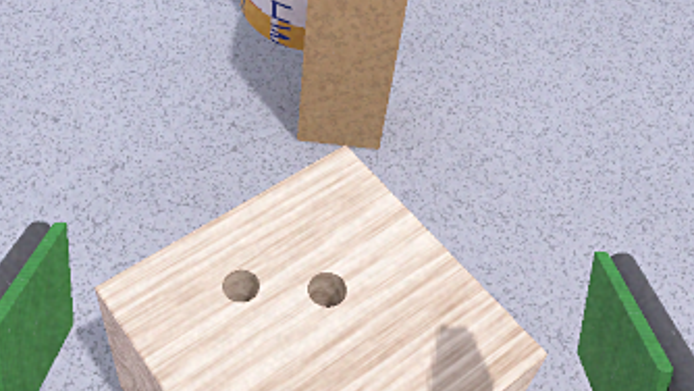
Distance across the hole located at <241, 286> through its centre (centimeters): 1.0
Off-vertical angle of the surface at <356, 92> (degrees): 0
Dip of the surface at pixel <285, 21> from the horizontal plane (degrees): 90
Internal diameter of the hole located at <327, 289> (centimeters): 1.0
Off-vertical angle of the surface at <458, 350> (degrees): 90
